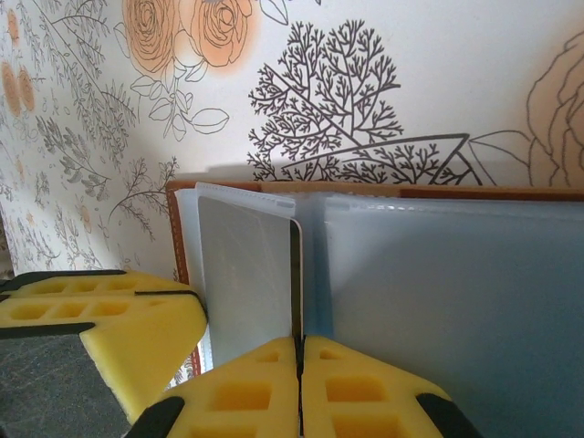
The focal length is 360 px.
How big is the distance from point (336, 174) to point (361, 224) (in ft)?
0.062

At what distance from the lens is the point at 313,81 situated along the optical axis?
89 mm

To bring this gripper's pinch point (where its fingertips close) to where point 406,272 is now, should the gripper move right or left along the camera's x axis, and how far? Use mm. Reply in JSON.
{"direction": "right", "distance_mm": 21}

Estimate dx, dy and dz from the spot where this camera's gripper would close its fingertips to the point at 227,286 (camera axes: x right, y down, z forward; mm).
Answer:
(-24, -13, 27)

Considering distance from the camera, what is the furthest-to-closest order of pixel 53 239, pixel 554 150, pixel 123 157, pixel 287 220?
pixel 53 239, pixel 123 157, pixel 287 220, pixel 554 150

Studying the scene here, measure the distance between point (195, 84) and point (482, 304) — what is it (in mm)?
107

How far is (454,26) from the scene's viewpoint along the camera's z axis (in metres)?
0.066

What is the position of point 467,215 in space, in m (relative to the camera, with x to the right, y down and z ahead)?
(0.031, -0.001, 0.063)

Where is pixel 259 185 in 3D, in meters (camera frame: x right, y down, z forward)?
(-0.011, -0.010, 0.110)

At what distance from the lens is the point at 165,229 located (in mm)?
156

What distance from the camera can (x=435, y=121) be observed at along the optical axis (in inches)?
2.83

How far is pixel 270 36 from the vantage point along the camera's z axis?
94 mm

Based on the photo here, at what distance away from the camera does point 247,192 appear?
0.343 feet

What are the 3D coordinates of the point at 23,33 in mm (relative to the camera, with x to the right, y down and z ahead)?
(-171, -116, 222)

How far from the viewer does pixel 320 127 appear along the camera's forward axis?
9.1cm

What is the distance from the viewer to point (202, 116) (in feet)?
0.399

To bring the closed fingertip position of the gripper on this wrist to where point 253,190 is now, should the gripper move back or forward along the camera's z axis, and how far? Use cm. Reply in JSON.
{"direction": "forward", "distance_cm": 1.8}

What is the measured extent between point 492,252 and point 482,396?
0.029 m

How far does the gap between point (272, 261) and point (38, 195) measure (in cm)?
27.6

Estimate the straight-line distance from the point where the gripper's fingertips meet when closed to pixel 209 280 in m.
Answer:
0.052

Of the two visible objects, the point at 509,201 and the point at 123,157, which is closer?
the point at 509,201

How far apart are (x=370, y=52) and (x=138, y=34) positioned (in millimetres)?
103

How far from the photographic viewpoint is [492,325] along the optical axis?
6.3 cm

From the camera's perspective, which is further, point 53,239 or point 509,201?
point 53,239

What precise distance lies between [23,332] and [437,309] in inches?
4.34

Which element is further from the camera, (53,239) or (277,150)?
(53,239)

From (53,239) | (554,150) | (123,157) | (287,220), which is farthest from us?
(53,239)
